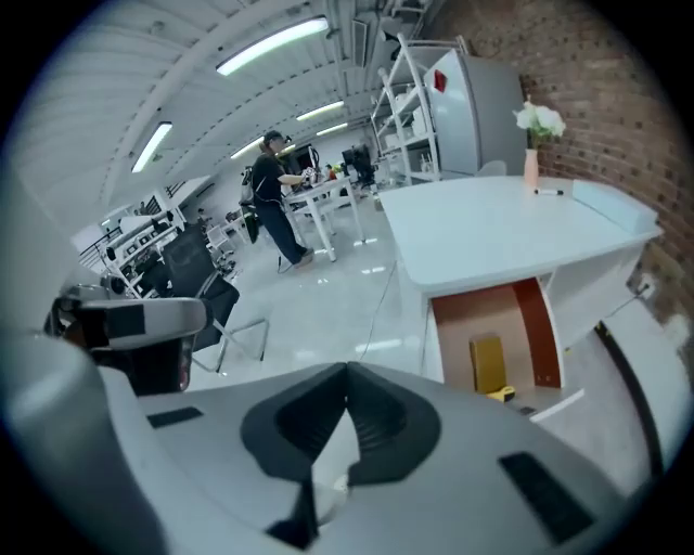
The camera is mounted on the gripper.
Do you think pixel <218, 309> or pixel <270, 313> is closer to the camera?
Pixel <218, 309> is closer.
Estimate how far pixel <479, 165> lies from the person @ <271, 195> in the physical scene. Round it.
The distance is about 184 cm.
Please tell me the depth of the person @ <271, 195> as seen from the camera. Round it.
152 cm, roughly.
